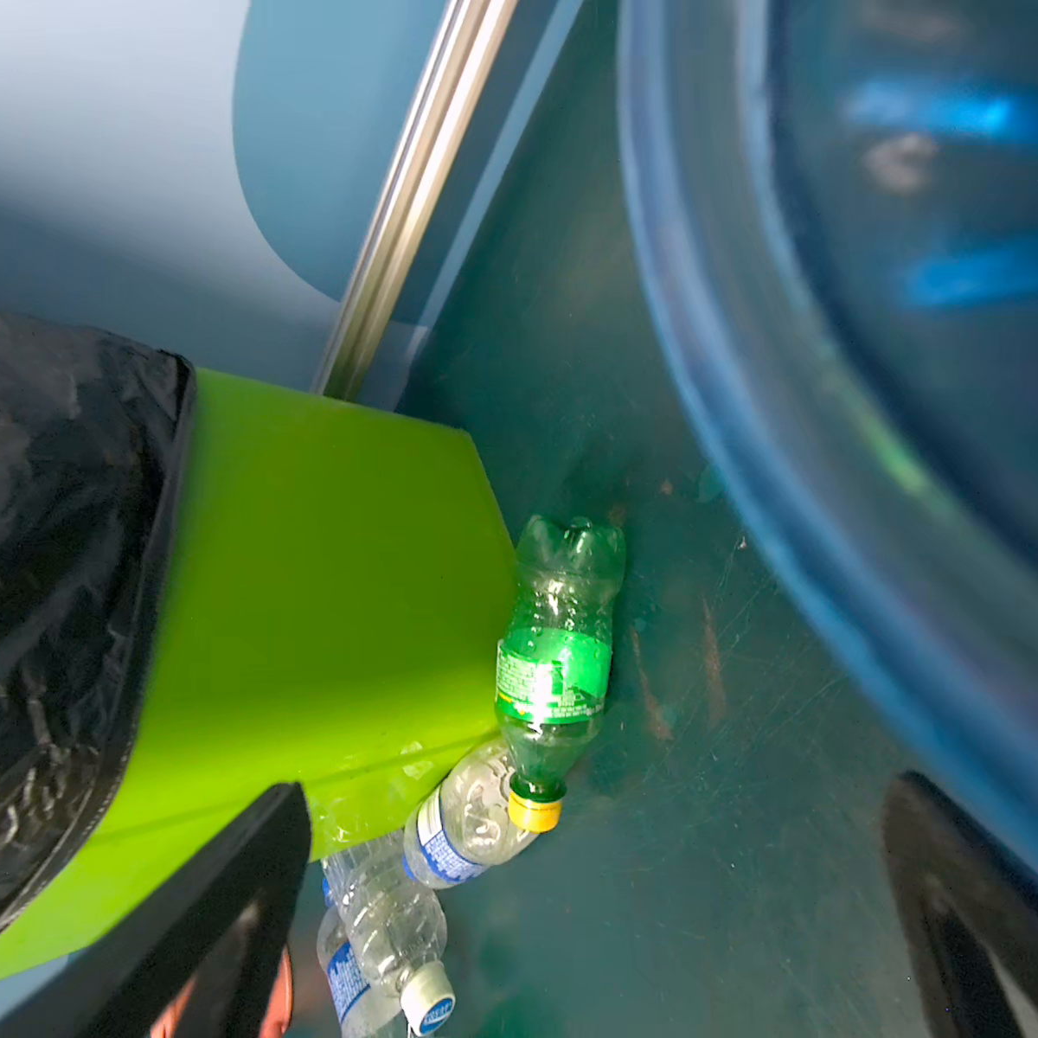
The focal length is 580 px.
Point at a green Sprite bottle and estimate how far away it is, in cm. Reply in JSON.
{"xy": [557, 643], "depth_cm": 30.0}
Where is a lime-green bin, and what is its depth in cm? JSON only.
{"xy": [338, 596], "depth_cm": 30.7}
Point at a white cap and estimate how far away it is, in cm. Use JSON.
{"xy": [430, 1000], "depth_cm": 38.4}
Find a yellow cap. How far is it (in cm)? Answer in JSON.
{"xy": [534, 816], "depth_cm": 31.2}
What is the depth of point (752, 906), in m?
0.257
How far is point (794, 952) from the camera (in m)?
0.242
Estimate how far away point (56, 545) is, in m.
0.230
